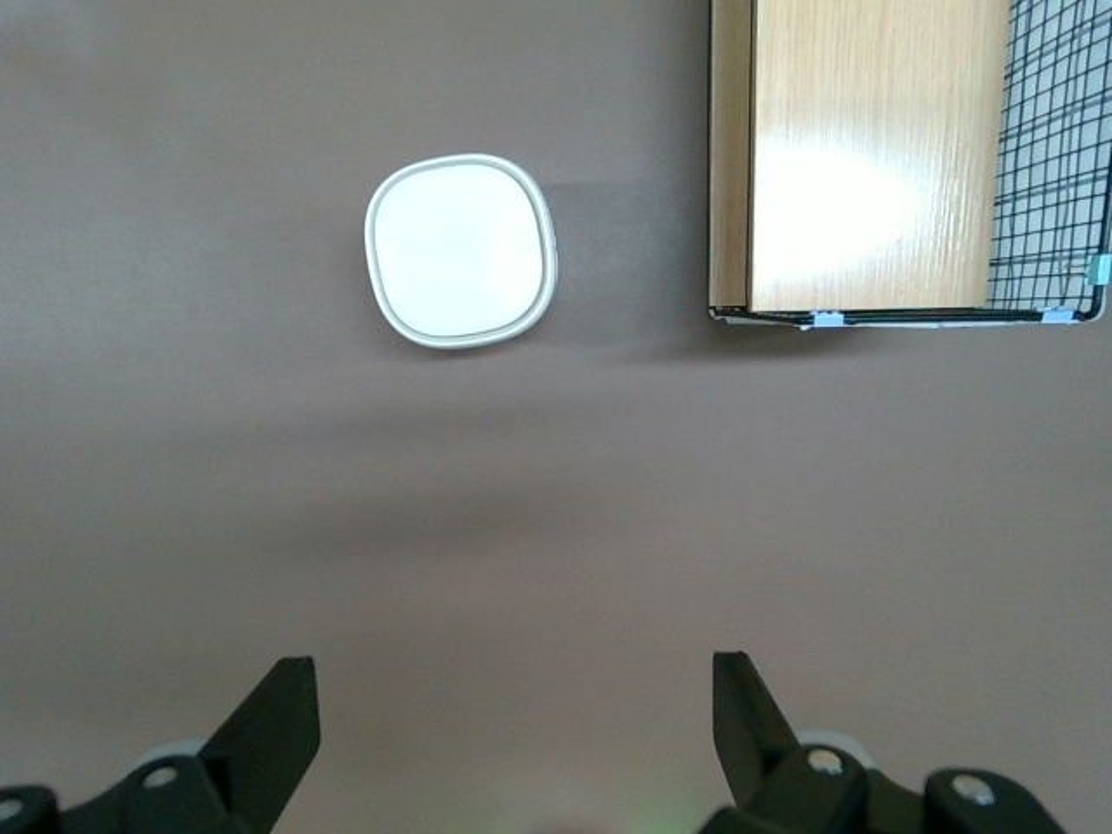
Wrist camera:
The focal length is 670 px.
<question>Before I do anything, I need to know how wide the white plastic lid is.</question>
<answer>13.1cm</answer>
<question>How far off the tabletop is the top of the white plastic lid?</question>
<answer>13.8cm</answer>
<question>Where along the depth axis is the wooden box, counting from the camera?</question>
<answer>42.4cm</answer>
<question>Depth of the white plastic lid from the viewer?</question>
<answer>46.6cm</answer>
